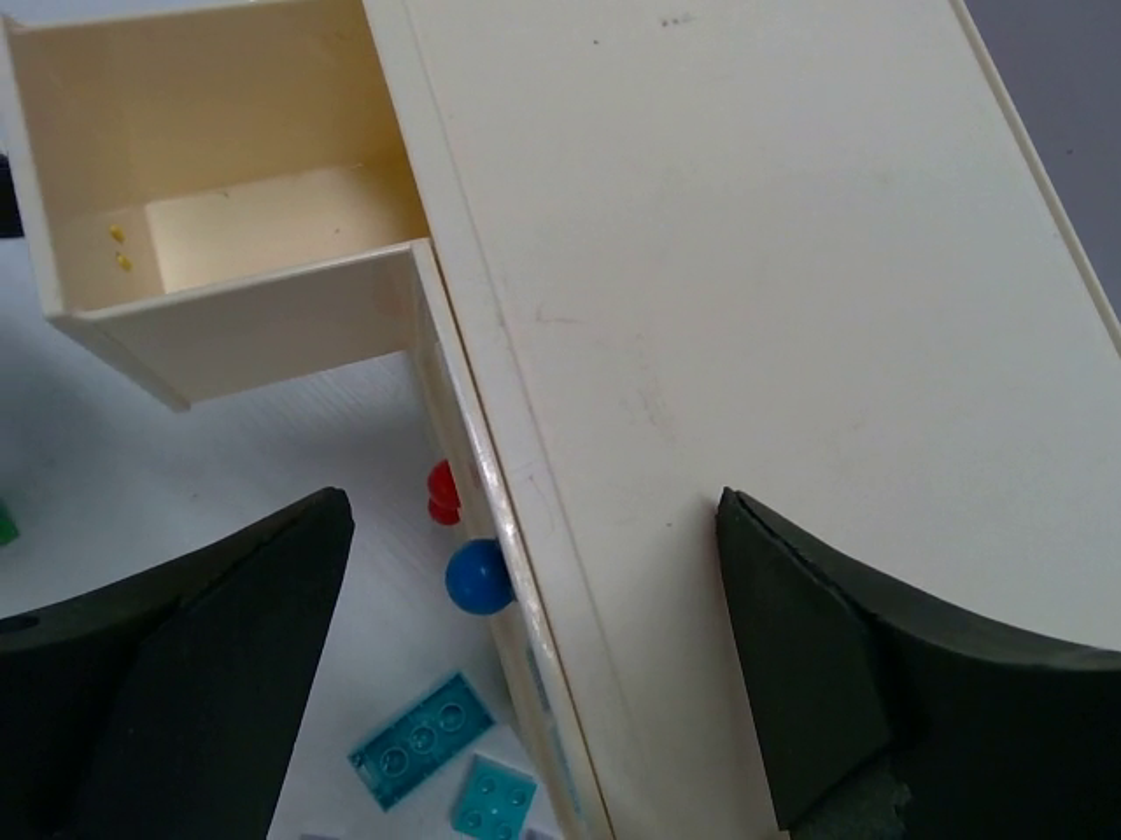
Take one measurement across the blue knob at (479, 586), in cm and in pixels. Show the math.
Real size ≈ 1.9 cm
Opposite edges: (466, 542), (487, 614)
Size in pixels = √((487 - 466)² + (614 - 542)²) = 75 px
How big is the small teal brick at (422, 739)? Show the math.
Real size ≈ 6.3 cm
Opposite edges: (367, 783), (477, 697)
Size in pixels = √((477 - 367)² + (783 - 697)²) = 140 px
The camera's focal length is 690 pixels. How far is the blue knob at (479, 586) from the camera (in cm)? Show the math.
Distance = focal length × real size / size in pixels = 690 × 1.9 / 75 = 17.5 cm
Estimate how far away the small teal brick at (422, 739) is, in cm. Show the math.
Distance = focal length × real size / size in pixels = 690 × 6.3 / 140 = 31.1 cm
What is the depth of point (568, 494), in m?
0.141
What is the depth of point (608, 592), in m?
0.137
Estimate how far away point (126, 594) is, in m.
0.088
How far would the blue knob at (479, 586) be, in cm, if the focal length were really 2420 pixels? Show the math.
Distance = focal length × real size / size in pixels = 2420 × 1.9 / 75 = 61.3 cm
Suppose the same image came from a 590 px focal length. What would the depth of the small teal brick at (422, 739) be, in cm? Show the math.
Distance = focal length × real size / size in pixels = 590 × 6.3 / 140 = 26.6 cm
